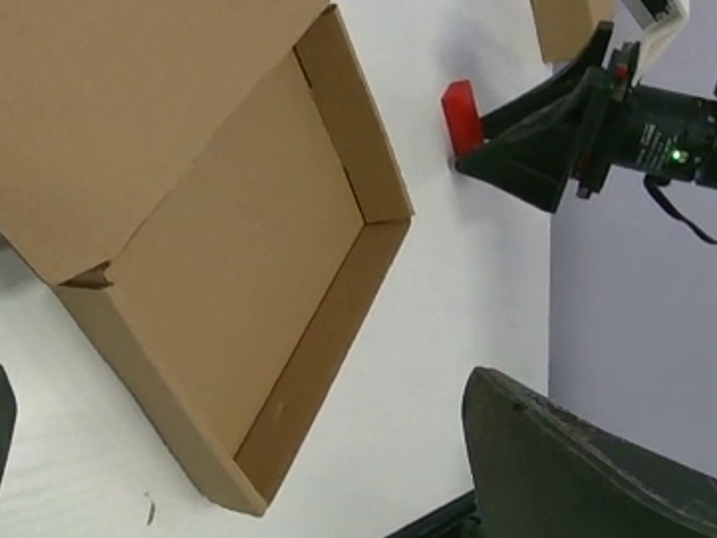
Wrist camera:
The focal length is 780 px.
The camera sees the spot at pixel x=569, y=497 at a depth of 10.1 cm.
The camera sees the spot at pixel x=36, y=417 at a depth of 25.6 cm.
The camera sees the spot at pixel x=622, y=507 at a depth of 8.7 cm.
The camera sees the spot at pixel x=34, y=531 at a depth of 25.5 cm.
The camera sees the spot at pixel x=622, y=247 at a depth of 84.9 cm.
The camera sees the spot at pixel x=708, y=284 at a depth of 81.2 cm.
